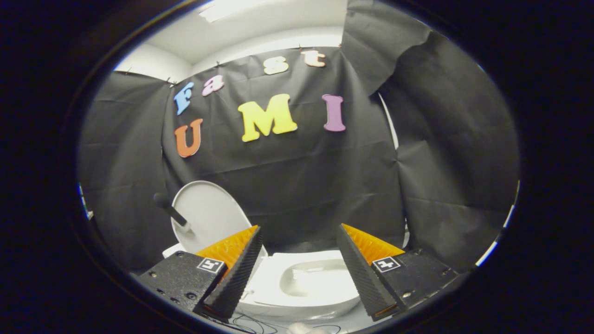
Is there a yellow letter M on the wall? Yes, there is a yellow letter M on the wall.
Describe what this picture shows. A wide-angle view past two gripper fingers shows a white toilet-like fixture with its lid up, in front of black-draped walls with colourful letters on them.
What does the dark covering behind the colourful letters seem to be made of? It seems to be made of black cloth or a similar thin sheet material.
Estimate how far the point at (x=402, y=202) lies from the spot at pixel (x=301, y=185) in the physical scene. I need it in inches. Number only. 30.2
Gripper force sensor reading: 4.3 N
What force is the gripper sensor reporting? 4.3 N
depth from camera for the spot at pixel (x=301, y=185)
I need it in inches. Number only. 40.8
